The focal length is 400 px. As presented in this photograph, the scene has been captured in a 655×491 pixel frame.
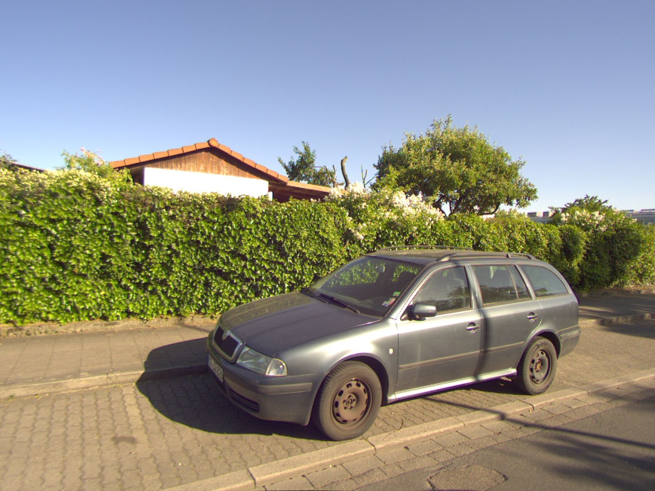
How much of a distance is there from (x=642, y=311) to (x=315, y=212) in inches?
322

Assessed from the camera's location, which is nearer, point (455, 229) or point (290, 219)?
point (290, 219)

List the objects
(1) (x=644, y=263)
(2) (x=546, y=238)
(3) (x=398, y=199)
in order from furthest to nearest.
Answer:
(1) (x=644, y=263) → (2) (x=546, y=238) → (3) (x=398, y=199)

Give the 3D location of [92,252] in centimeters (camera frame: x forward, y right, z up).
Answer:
(544, -328, -10)

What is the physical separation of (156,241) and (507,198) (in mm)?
10847

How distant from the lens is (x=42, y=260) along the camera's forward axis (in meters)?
5.15

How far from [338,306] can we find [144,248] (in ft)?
12.2

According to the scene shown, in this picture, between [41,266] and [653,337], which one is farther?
[653,337]

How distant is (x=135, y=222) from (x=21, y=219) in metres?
1.38

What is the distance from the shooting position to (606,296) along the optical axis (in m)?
11.2

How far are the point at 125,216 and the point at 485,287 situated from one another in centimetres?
493

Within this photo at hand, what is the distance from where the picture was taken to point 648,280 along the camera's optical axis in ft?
48.8

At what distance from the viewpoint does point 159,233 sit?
5730 mm

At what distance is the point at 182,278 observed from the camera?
6.10 m

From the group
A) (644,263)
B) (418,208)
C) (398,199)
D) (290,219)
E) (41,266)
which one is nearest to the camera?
(41,266)

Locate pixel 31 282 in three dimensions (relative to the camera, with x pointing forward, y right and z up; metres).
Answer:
(5.11, -3.91, -0.47)

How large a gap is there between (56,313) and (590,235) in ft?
43.5

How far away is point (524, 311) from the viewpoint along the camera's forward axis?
173 inches

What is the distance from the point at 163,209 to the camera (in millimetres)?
5842

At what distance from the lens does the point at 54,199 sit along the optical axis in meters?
5.18

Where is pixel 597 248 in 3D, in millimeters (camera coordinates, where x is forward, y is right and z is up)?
(12168, 7816, -82)

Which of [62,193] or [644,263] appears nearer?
[62,193]

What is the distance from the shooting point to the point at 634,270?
1427 cm
